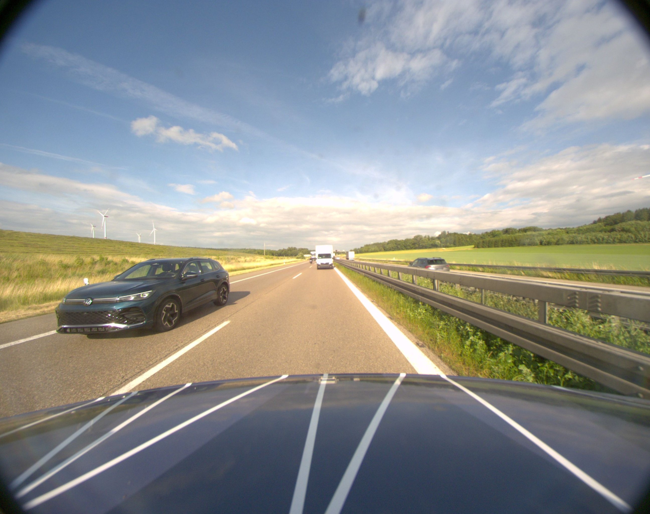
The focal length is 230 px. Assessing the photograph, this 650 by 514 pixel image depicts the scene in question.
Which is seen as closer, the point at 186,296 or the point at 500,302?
the point at 500,302

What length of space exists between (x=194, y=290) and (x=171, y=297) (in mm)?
925

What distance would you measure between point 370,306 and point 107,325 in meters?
6.50

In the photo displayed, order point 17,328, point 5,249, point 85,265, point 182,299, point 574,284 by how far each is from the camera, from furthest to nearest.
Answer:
point 5,249
point 85,265
point 574,284
point 17,328
point 182,299

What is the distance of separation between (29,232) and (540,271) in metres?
96.1

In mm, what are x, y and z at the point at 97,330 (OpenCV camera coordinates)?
(-4197, 1301, 4193)

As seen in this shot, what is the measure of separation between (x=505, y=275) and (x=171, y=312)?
2333 centimetres

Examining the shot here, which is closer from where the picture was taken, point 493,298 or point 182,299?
point 493,298

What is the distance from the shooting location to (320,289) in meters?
11.5

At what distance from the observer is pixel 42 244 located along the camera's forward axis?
38.7 metres

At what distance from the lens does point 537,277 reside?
55.6 feet

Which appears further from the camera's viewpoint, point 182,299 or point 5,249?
point 5,249

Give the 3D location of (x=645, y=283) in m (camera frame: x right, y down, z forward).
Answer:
(16.03, 1.19, 11.46)

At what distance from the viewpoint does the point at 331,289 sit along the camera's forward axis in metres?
11.7

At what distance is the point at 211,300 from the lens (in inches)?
273

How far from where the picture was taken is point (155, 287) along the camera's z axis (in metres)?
5.27

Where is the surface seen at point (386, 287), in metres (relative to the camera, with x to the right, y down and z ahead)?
(2.19, 1.02, 8.25)

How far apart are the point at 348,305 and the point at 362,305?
49 cm

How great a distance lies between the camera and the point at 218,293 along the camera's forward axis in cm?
741

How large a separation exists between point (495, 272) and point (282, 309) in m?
22.0

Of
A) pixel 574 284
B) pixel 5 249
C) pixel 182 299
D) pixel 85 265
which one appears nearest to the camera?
pixel 182 299

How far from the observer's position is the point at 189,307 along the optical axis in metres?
5.80

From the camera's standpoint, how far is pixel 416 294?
5.50 metres
